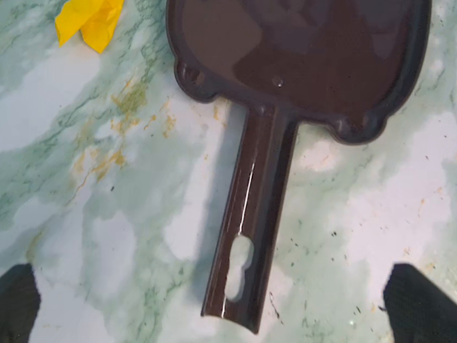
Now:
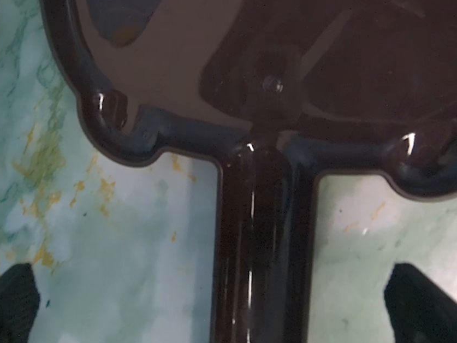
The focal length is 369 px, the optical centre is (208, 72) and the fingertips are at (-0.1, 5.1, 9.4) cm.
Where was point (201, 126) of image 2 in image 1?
[239, 89]
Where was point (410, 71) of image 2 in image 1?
[346, 86]
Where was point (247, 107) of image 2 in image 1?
[264, 87]
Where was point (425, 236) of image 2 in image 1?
[347, 177]
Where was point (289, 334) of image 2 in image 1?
[269, 218]
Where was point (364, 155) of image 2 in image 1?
[322, 119]
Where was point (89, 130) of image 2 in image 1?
[177, 78]
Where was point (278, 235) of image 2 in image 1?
[270, 161]
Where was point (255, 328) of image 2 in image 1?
[250, 213]
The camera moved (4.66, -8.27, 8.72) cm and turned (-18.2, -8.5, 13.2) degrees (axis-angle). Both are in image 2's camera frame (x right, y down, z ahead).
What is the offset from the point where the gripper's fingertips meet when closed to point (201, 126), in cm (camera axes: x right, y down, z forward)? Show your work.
In image 1: (239, 89)
Lens distortion: small
Without the rotation = (239, 89) rotated by (18.2, 8.5, -13.2) degrees = (287, -46)
Disparity in y = -46 - 126 = -172 px
Pixels from centre = -46 - 72 = -118 px
Depth = (focal length × move down - pixels from centre × move ahead) / disparity = (369 × (-8.27) - (-118) × 8.72) / (-172) = (-3051.63 - (-1028.96)) / (-172) = -2022.67 / (-172) = 11.8 cm
Right of the camera = (x - centre x) × depth / focal length = (201 - 208) × 11.8 / 369 = -0.2 cm
Down from the camera = (y - centre y) × depth / focal length = (126 - 72) × 11.8 / 369 = 1.7 cm
Offset = (right, down, depth) - fingertips = (-0.2, 1.7, 11.8) - (-0.1, 5.1, 9.4) = (-0.1, -3.4, 2.4) cm
Would closing now pinch that exact spot? no
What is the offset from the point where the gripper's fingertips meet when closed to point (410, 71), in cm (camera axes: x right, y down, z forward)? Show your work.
In image 1: (346, 86)
Lens distortion: small
Without the rotation = (346, 86) rotated by (18.2, 8.5, -13.2) degrees = (408, -81)
Disparity in y = -81 - 71 = -152 px
Pixels from centre = -81 - 72 = -153 px
Depth = (focal length × move down - pixels from centre × move ahead) / disparity = (369 × (-8.27) - (-153) × 8.72) / (-152) = (-3051.63 - (-1334.16)) / (-152) = -1717.47 / (-152) = 11.3 cm
Right of the camera = (x - centre x) × depth / focal length = (410 - 208) × 11.3 / 369 = 6.2 cm
Down from the camera = (y - centre y) × depth / focal length = (71 - 72) × 11.3 / 369 = 0.0 cm
Offset = (right, down, depth) - fingertips = (6.2, 0.0, 11.3) - (-0.1, 5.1, 9.4) = (6.3, -5.1, 1.9) cm
Would closing now pinch that exact spot? no
